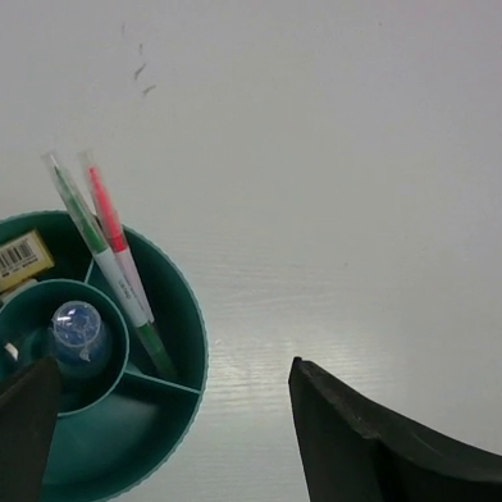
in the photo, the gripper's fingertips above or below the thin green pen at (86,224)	below
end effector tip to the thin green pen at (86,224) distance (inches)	5.1
